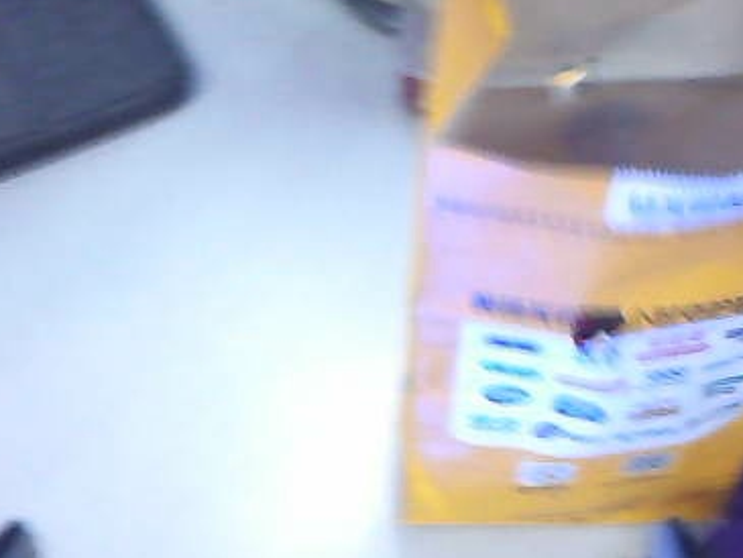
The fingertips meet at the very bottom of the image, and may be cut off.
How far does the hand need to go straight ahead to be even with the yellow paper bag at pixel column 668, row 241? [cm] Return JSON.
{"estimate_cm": 14.1}

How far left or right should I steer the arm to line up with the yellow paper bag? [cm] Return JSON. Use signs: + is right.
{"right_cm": 6.8}

